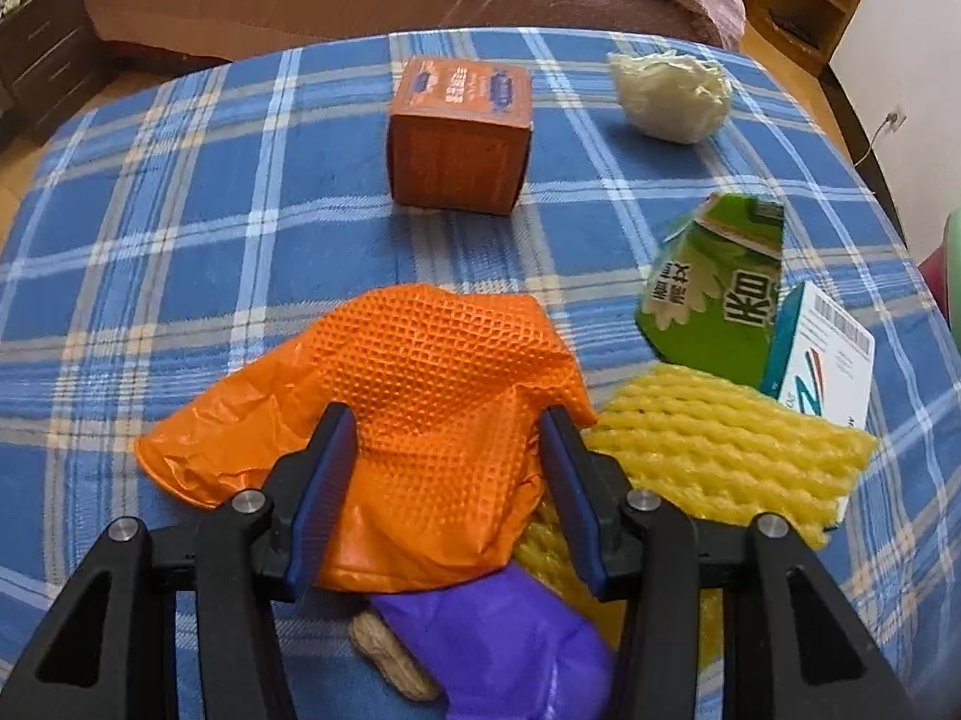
How wide does the hand have to open to take the orange box at (459, 145) (inches)?
roughly 1.9 in

The green carton at (716, 284) vs the crumpled white paper at (668, 98), which is nearer the lens?
the green carton

which one is more distant the purple bag at (510, 670) or the orange box at (459, 145)
the orange box

